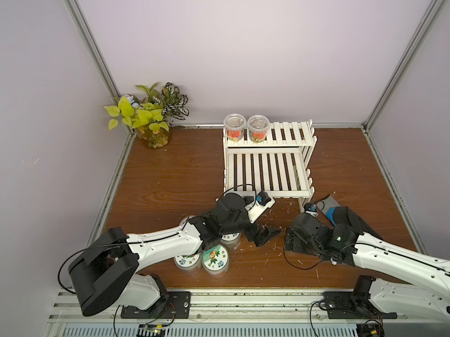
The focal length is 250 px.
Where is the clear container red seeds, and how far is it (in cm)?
(235, 123), 76.8 cm
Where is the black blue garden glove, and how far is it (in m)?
(343, 216), 0.923 m
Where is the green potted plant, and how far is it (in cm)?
(151, 116), 97.8 cm
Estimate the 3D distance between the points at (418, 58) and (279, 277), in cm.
94.6
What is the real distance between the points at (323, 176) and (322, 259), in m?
0.514
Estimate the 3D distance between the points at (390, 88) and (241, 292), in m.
0.996
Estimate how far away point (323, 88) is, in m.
1.101
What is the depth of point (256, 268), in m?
0.822
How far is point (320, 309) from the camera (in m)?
0.748
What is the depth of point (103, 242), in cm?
46.1
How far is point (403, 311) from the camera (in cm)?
56.7
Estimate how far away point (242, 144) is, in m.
0.797
